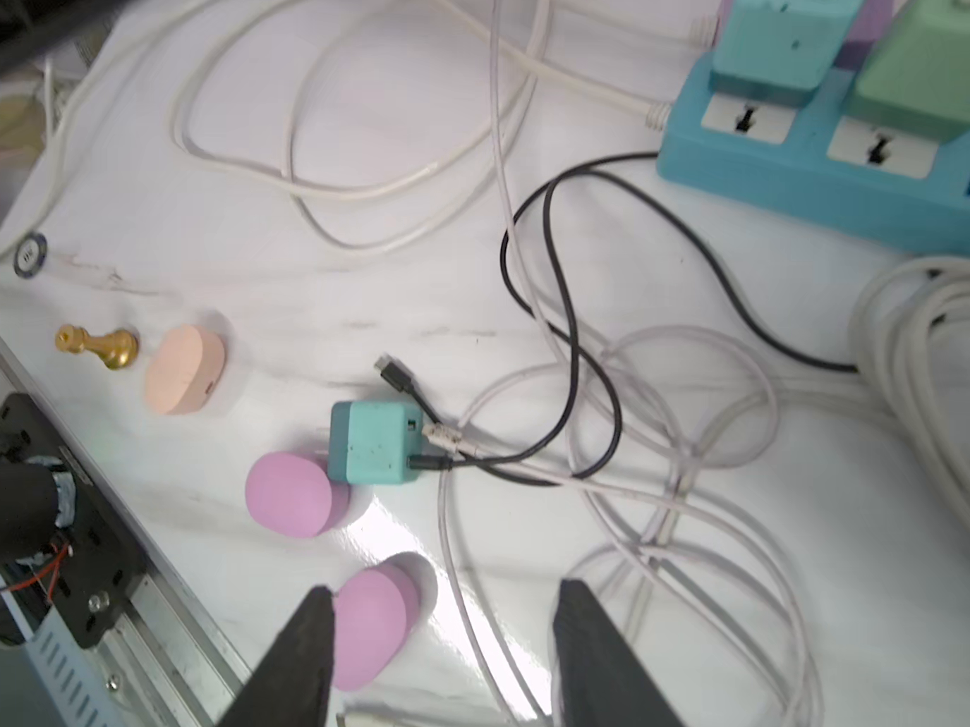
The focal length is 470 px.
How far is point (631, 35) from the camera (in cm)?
26.7
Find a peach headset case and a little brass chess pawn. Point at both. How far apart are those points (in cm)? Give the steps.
Peach headset case: pixel (183, 370), depth ≈ 30.9 cm
Little brass chess pawn: pixel (101, 345), depth ≈ 34.2 cm
Difference in the image plane ≈ 7.8 cm
Depth difference = 34.2 - 30.9 = 3.3 cm
Total distance = √(difference in the image plane² + depth difference²) = √(7.8² + 3.3²) = 8.5 cm
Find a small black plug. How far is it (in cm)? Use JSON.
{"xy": [395, 374], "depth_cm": 27.5}
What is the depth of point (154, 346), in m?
0.351
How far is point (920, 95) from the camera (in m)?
0.162
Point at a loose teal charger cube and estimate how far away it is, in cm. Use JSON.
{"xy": [373, 443], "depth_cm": 25.1}
